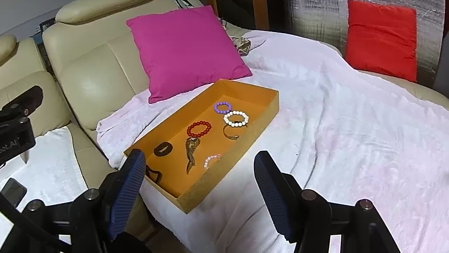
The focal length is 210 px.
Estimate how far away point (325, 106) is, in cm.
51.9
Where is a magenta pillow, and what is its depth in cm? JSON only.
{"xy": [186, 51], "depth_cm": 75.0}
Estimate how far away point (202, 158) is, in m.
0.461
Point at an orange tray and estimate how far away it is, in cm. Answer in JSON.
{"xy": [266, 107], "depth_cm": 47.6}
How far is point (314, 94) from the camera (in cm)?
58.8
